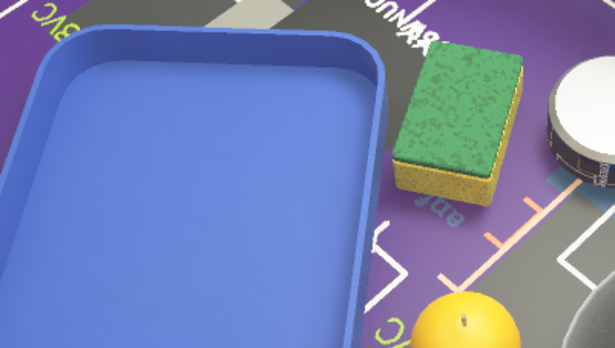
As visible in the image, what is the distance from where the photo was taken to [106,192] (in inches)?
27.96

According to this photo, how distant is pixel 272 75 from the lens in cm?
74.6

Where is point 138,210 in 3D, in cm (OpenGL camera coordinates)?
(-10.5, -2.3, -69.9)

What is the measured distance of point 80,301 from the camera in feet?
2.19

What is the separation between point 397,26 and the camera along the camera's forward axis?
76.0 cm

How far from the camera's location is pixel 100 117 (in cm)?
74.5

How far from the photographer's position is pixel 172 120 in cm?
73.6

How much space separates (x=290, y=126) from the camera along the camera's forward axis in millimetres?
720

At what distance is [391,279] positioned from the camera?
2.130 feet

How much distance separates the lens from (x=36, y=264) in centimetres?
68.7

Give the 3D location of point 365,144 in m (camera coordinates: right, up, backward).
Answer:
(0.038, 0.019, -0.703)
